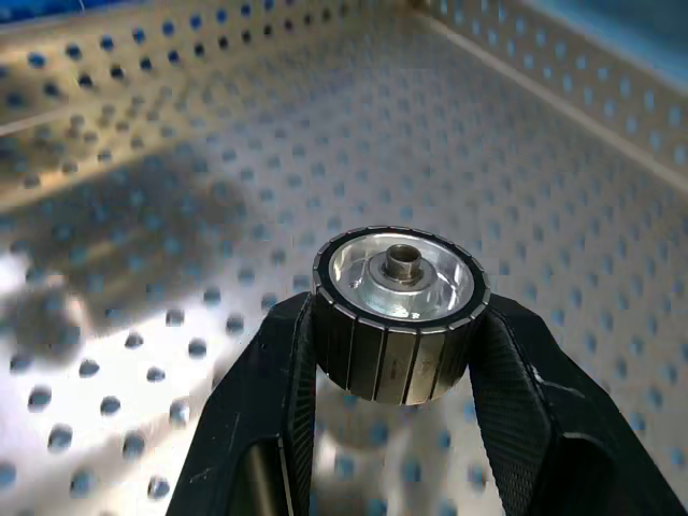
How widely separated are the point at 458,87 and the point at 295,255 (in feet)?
0.543

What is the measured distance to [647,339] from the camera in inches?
6.84

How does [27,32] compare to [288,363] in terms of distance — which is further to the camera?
[27,32]

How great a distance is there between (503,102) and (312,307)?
22.7 cm

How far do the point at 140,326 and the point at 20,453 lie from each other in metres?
0.048

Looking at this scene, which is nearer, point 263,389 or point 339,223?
point 263,389

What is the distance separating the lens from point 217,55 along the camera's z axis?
0.786ft

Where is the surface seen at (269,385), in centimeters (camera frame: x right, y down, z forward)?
(-1.1, 1.9, 6.5)

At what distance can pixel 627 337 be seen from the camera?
0.173 metres

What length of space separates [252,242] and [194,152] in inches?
2.37

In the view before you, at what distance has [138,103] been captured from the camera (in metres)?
0.212

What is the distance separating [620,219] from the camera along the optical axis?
213 mm

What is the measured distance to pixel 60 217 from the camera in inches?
6.63

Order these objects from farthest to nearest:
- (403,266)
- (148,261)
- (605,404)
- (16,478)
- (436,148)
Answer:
(436,148) > (148,261) > (16,478) > (403,266) > (605,404)

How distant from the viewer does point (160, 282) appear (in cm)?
15.8

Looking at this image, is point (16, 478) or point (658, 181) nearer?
point (16, 478)

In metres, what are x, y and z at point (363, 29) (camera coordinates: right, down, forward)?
(0.016, -0.155, 0.284)

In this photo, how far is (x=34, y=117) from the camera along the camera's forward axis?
0.195 m

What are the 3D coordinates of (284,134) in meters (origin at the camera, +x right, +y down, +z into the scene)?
(-0.028, -0.063, 0.214)

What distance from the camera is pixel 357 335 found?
0.079 m

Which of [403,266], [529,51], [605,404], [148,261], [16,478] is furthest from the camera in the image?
[529,51]

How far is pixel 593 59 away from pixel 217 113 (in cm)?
21.9
